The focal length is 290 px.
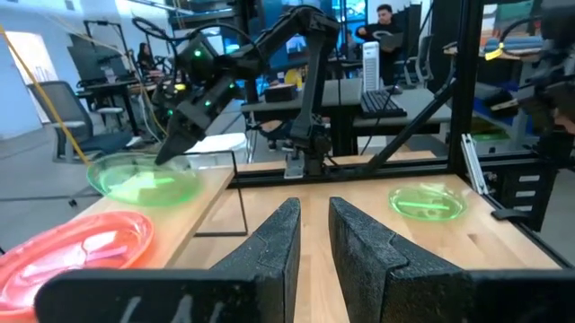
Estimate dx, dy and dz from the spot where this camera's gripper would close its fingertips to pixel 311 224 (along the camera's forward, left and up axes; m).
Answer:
(0.491, -0.034, -0.105)

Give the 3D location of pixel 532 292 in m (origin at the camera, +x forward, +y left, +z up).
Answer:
(0.035, -0.029, -0.015)

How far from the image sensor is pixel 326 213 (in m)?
0.631

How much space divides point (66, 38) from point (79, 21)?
318 millimetres

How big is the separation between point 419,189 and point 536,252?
0.253m

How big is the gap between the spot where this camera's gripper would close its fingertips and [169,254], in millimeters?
266

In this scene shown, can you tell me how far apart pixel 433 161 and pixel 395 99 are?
59.2 centimetres

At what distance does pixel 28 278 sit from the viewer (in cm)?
29.7

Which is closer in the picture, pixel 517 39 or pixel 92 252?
pixel 92 252

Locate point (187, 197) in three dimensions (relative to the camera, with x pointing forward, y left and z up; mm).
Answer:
(445, 157, -51)

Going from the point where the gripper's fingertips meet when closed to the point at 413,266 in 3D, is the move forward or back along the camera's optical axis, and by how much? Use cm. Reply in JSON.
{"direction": "back", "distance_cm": 5.1}

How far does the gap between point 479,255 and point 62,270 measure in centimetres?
57.3

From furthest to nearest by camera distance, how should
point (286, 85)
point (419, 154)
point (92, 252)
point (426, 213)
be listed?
1. point (286, 85)
2. point (419, 154)
3. point (426, 213)
4. point (92, 252)

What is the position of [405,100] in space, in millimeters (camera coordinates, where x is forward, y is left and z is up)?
(1254, -500, 275)

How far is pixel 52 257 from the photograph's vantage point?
330mm

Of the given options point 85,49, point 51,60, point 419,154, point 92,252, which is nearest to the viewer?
point 92,252

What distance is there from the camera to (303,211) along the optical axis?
2.143 feet

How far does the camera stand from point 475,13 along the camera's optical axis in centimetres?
60.6

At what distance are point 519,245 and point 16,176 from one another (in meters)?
4.556

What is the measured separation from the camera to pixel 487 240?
498mm

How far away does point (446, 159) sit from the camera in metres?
0.775

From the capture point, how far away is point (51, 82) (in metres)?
2.465

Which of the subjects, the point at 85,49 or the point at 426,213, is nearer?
the point at 426,213

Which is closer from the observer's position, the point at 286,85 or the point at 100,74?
the point at 286,85

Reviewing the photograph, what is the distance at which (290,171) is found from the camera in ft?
2.660

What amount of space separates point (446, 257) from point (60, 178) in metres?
3.832

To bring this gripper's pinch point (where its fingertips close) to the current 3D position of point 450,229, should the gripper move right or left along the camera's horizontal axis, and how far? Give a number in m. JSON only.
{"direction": "right", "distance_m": 0.289}
